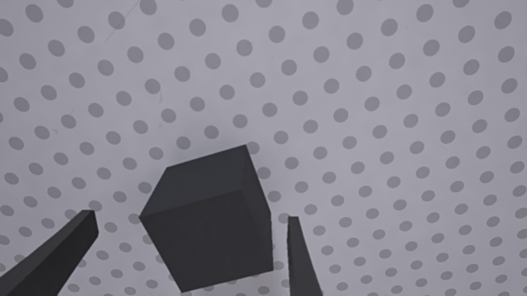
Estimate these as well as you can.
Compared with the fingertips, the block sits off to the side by 0.009 m right.
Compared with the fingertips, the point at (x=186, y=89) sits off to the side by 0.005 m left.
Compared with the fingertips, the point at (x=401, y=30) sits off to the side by 0.081 m right.
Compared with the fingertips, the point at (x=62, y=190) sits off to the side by 0.069 m left.
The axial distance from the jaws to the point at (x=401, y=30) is 0.032 m.
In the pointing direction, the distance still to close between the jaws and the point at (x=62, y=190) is 0.030 m.
